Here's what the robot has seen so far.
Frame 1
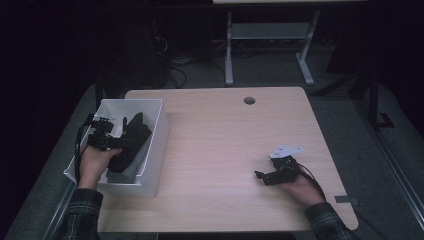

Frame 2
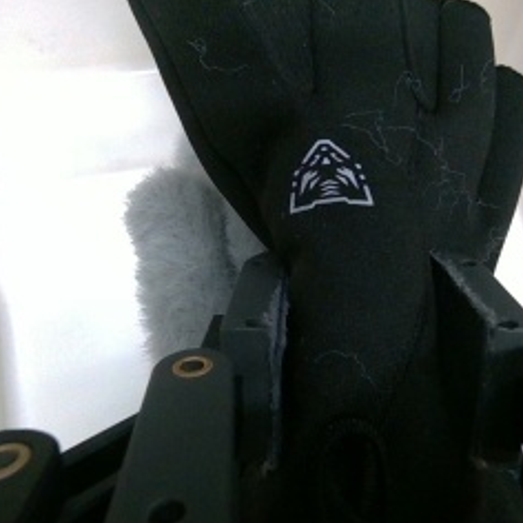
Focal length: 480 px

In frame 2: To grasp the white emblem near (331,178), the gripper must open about 1.4 centimetres.
